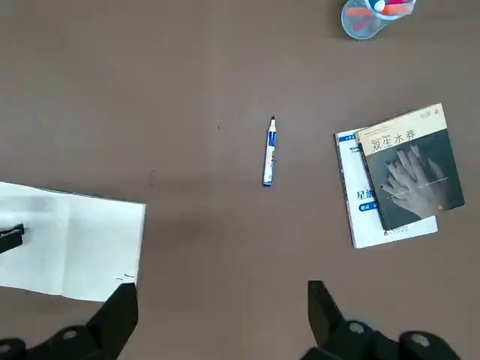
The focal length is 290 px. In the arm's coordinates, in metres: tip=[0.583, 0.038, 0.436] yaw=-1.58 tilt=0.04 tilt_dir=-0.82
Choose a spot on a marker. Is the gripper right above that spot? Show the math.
Marker: pixel (272, 130)
Going straight down, the gripper lands at: (231, 189)
Gap right in the image ≈ 0.080 m
Gap up in the image ≈ 0.115 m
Image right, in the arm's axes = (cos(yaw), sin(yaw)) = (cos(-1.58), sin(-1.58)) = (-0.009, -1.000)
Image up, in the arm's axes = (-sin(yaw), cos(yaw)) = (1.000, -0.009)
Move = gap right * image right + gap up * image up = 0.080 * (-0.009, -1.000) + 0.115 * (1.000, -0.009) = (0.114, -0.081) m
Target = tip + move = (0.583, 0.038) + (0.114, -0.081) = (0.697, -0.043) m
Length of the move = sqrt(0.114^2 + (-0.081)^2) = 0.140 m
Lined up (within 0.02 m)? 0.140 >= 0.02, so no
